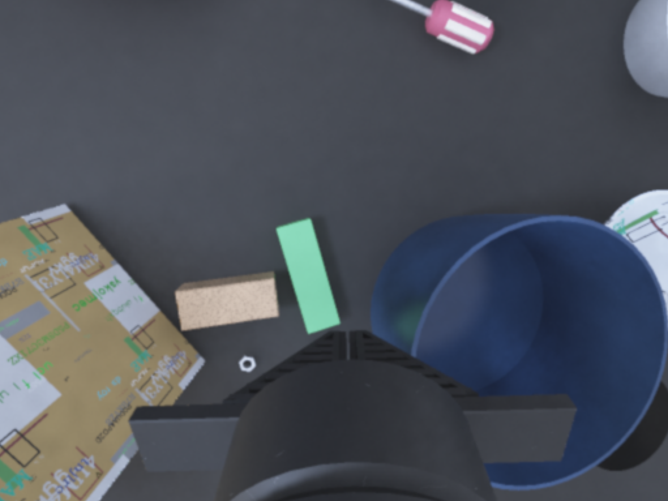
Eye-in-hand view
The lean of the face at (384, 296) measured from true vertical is 4 deg.
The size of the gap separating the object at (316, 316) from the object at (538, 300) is 2.4 centimeters.
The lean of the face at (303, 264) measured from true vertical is 90 deg.
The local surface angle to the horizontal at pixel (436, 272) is 90 deg.
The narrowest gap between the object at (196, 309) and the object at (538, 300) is 6.4 centimeters.
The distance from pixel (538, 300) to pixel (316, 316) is 17.4 centimeters.
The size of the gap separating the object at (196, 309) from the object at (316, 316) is 1.0 centimeters.
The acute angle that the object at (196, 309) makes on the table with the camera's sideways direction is 6 deg.
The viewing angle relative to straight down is 12 deg.
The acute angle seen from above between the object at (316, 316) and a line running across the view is 75 deg.
